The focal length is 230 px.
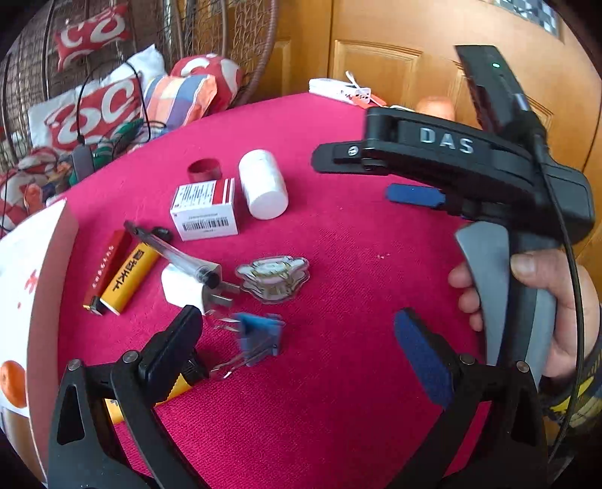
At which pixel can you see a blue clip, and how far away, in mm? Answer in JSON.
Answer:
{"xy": [260, 333], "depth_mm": 112}

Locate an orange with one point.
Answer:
[13, 384]

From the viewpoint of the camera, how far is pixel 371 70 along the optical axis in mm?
429

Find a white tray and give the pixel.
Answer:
[34,286]

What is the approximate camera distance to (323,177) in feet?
0.765

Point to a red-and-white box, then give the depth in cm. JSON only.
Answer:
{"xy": [205, 214], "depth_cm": 15.7}

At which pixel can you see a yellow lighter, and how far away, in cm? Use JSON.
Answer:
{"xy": [130, 278], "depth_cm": 13.2}

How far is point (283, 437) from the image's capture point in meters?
0.088

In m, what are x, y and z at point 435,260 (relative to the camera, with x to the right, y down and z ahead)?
(0.111, 0.012, 0.164)

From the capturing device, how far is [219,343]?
121mm

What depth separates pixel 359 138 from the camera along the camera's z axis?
1.013 ft

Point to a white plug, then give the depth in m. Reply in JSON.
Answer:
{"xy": [188, 288], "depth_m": 0.115}

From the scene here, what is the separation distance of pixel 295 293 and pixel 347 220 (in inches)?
3.23

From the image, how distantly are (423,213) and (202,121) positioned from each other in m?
0.389

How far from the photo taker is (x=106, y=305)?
0.381 feet

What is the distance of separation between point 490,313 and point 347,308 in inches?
3.52

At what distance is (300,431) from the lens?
9.0 cm

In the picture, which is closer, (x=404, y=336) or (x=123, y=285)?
(x=404, y=336)

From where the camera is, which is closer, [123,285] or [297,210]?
[123,285]

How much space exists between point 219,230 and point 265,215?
38mm

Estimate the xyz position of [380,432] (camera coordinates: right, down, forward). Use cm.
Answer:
(4.4, 9.9, 8.8)

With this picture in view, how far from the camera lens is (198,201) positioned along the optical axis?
0.504 ft

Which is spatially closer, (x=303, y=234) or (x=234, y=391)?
(x=234, y=391)
